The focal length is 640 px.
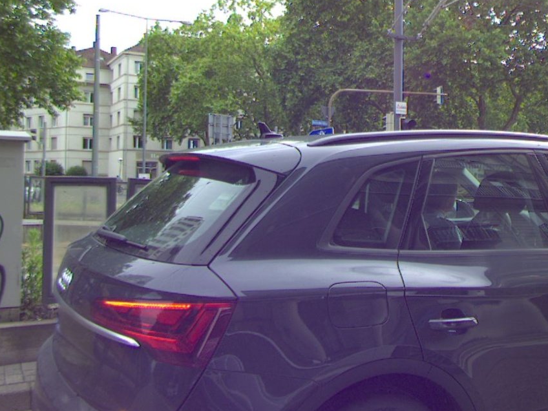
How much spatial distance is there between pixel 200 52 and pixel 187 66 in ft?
18.7

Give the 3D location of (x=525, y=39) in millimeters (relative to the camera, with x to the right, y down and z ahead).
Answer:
(15079, -9539, 36347)

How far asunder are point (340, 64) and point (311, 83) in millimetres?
7125

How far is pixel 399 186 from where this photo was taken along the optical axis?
8.06 ft

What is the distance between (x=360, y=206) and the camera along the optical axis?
2356 millimetres

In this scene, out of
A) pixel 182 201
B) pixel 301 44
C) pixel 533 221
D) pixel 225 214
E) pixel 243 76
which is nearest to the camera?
pixel 225 214

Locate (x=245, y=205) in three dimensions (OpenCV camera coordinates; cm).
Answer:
(-9, 0, 215)

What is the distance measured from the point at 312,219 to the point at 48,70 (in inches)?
1365

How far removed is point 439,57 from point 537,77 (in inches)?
314

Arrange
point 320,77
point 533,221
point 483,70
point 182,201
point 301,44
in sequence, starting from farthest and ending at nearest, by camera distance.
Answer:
point 301,44 > point 320,77 > point 483,70 > point 182,201 > point 533,221

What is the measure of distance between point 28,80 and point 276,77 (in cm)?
1813

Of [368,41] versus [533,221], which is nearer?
[533,221]

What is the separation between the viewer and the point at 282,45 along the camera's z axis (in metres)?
44.7

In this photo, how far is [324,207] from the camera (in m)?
2.21

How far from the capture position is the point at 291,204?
7.24 ft

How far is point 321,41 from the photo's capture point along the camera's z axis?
150 feet

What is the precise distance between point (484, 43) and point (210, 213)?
36150 mm

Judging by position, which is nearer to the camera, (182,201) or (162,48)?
(182,201)

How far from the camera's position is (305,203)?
7.15 feet

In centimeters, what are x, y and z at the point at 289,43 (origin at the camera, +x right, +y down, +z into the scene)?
(118, -1104, 4474)

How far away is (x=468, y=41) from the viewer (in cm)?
3371

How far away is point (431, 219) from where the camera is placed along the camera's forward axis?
3.57 meters
